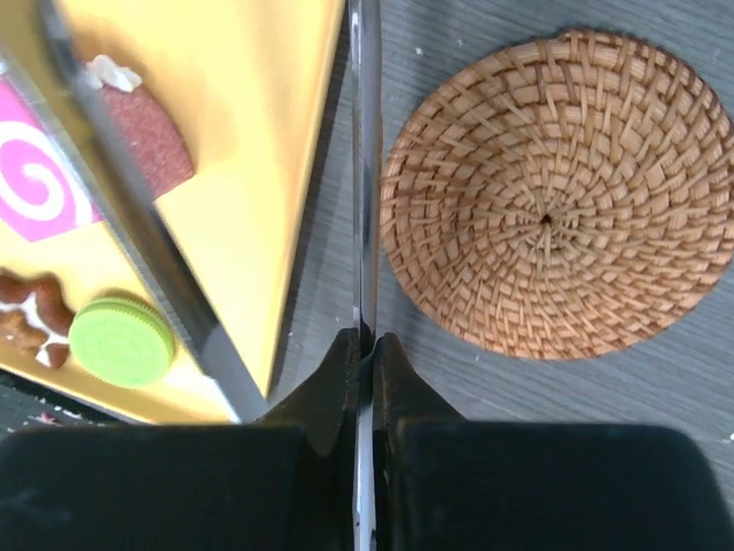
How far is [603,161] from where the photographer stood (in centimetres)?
13.9

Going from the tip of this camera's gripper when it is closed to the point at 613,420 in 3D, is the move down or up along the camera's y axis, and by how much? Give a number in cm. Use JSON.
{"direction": "down", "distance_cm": 3.7}

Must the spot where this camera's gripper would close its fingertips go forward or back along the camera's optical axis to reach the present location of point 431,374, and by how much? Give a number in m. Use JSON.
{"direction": "forward", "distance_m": 0.051}

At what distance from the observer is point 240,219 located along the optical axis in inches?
7.18

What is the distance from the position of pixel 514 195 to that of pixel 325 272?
0.074 m

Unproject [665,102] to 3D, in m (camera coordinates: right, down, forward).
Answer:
(0.079, -0.046, 0.129)

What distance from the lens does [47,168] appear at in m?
0.148

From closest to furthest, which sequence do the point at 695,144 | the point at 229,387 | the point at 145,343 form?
the point at 695,144, the point at 229,387, the point at 145,343

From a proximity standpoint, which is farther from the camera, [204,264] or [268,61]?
[204,264]

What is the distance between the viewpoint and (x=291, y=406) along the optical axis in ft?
0.289

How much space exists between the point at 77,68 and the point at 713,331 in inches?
8.42

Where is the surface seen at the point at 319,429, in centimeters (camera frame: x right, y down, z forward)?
(-0.7, 2.4, 7.6)

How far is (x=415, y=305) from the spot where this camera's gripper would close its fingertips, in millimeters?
41

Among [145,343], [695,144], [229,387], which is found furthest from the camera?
[145,343]

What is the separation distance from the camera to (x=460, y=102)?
141 mm

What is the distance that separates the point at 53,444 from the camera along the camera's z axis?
0.033 m

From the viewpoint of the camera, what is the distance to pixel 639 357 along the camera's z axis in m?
0.174

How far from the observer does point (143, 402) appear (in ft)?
0.794

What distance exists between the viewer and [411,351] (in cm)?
19.7

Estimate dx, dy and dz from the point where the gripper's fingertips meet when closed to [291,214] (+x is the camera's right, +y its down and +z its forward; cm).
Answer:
(-2.6, -4.1, 2.5)

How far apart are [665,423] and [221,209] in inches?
7.30

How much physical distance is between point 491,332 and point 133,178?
12.8cm

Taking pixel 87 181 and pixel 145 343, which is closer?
pixel 87 181

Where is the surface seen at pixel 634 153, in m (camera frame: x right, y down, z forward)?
(0.075, -0.034, 0.137)

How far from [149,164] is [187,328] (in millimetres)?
55

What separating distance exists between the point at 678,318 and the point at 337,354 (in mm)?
114

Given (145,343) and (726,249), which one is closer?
(726,249)
